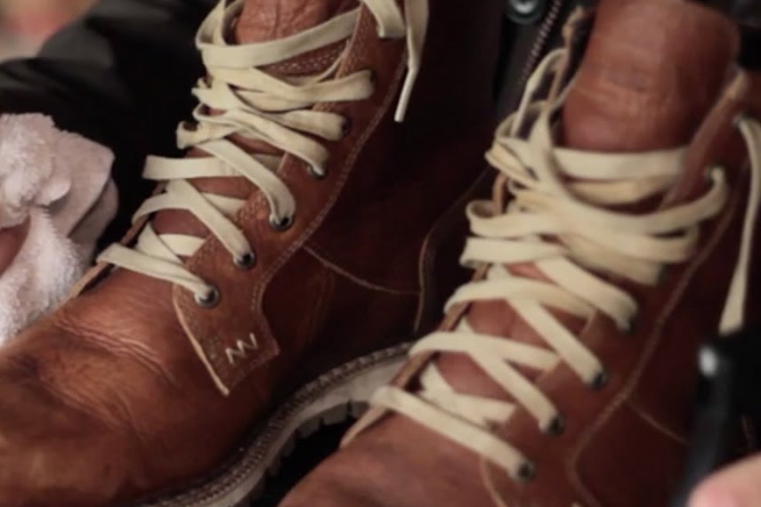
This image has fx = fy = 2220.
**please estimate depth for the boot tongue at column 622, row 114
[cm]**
82.2 cm

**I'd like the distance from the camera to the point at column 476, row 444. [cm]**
83.4 cm

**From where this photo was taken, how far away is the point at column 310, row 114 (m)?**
0.933 m

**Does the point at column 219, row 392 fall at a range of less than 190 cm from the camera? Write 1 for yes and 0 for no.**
1

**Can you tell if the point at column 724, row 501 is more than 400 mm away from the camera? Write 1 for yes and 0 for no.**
1

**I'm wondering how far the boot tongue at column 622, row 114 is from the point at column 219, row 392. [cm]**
20.9 cm

